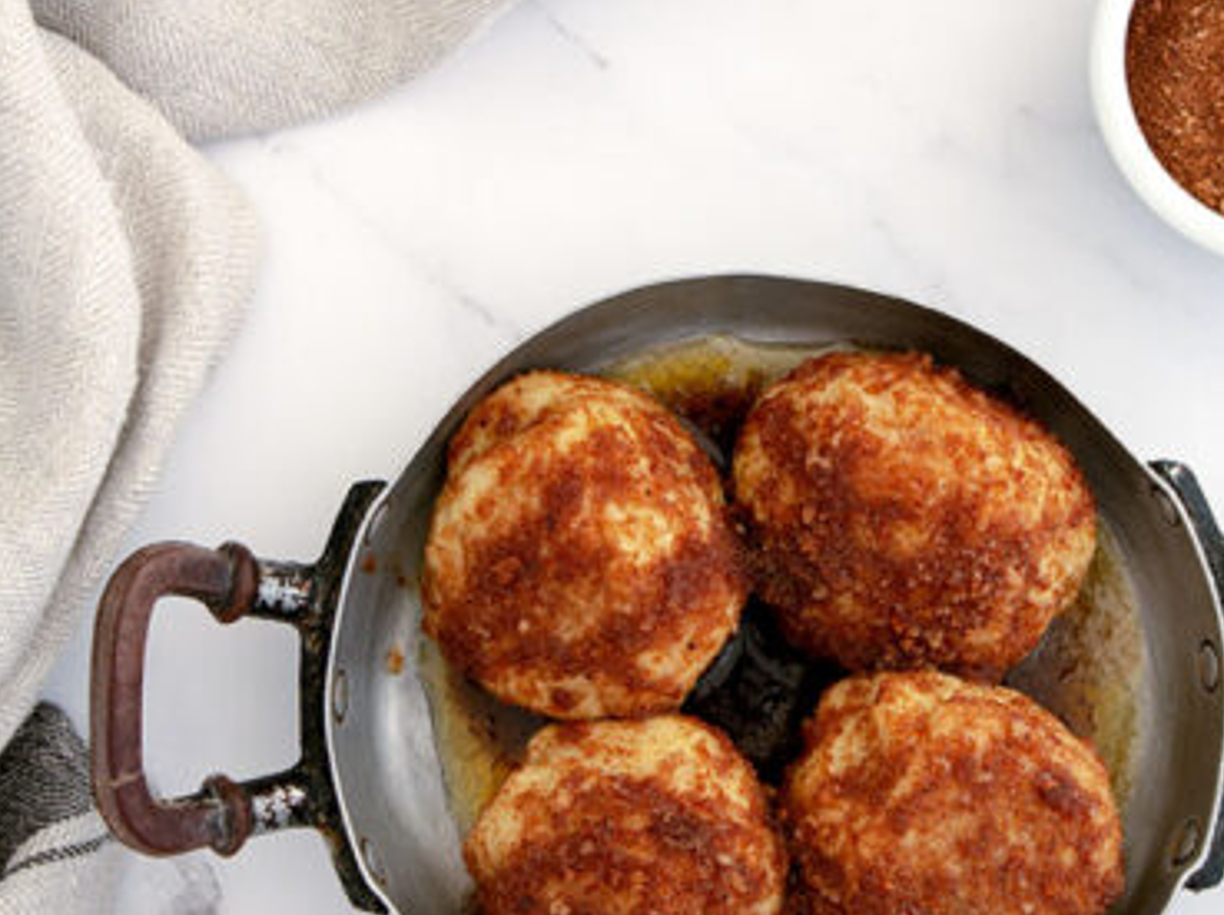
Find the distance between the pan handle seen at 227,605 and the camera. [centimeters]
Answer: 58.9 centimetres
Need depth of the point at 535,605 from the camera. [centimeters]
Answer: 58.8 centimetres
How much distance separates the camera from the point at 844,522, in centimeters?
Answer: 59.6 centimetres
How far apart, point to point, are the point at 754,591 and the pan handle seen at 227,605, in centimeters?
Answer: 10.5 centimetres
Estimate the distance from the camera to the point at 754,591. [centimeters]
Answer: 61.6 centimetres
The point at 432,681 is how far from the camera, in centimeters?
Answer: 64.1 centimetres
